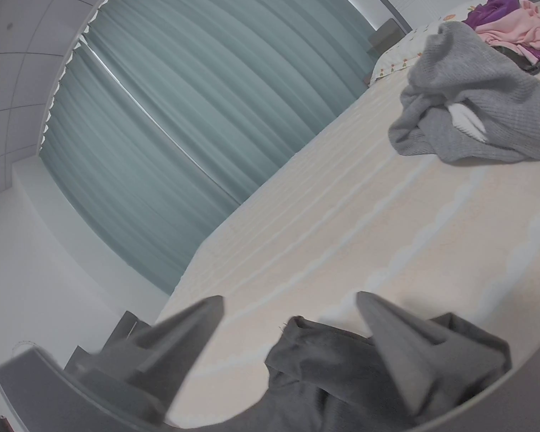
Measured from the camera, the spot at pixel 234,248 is 0.551 meters away.
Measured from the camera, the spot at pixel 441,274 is 0.098 meters away.
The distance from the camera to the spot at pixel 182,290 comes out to 0.710 meters.
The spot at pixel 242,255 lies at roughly 0.456 meters from the camera.
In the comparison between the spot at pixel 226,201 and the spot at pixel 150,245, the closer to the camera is the spot at pixel 226,201.
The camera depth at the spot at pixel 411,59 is 0.446 meters.
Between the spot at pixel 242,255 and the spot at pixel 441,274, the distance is 0.409 meters.
